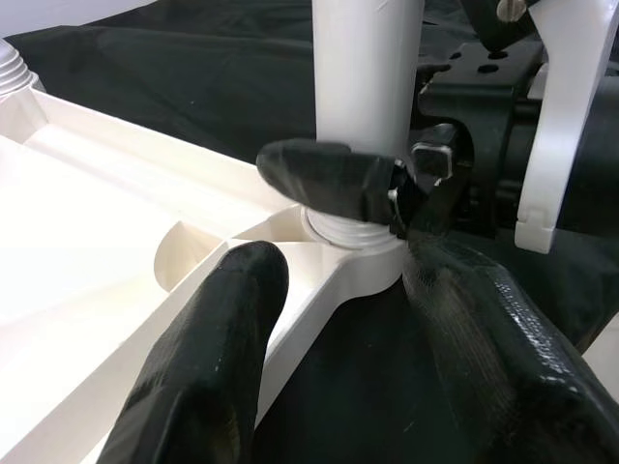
- From where the camera is, is the spot at pixel (341, 138) the more distant one compared to the spot at pixel (171, 347)?
= Yes.
- Which one's nearer, the spot at pixel (511, 18) or the spot at pixel (279, 97)?
= spot at pixel (511, 18)
- I want to know how far the spot at pixel (224, 300) is from the camera. [inches] Digits only.
= 2.7
- How far away from the viewer does the spot at pixel (319, 62) sit in inches? Digits only.
= 5.4
- Tell me if the spot at pixel (326, 186) is nearer to the camera than 2.6 inches.
= No.
- Straight-line distance, the spot at pixel (511, 18) to the spot at pixel (171, 347) in inches? Digits only.
= 4.2
